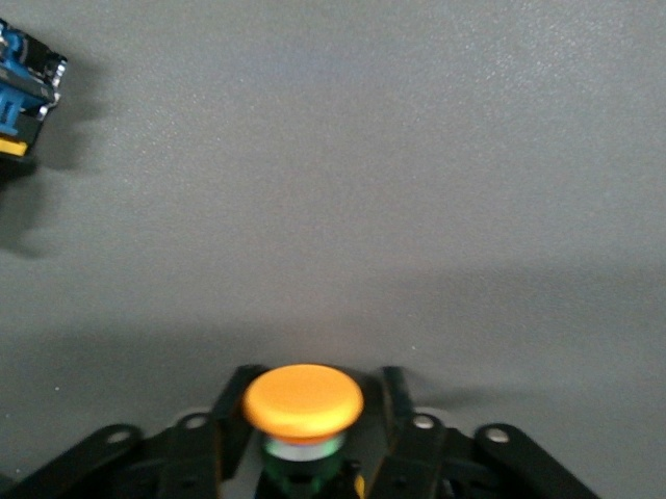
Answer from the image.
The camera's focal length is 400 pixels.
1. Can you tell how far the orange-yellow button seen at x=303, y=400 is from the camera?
It's about 13.1 centimeters away.
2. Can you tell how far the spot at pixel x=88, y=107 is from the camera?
It's about 14.6 centimeters away.
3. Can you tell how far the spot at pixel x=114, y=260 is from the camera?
It's about 15.3 centimeters away.
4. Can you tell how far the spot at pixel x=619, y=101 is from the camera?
It's about 14.1 centimeters away.
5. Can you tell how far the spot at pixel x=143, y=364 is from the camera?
It's about 15.9 centimeters away.
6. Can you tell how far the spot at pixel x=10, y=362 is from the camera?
It's about 16.0 centimeters away.
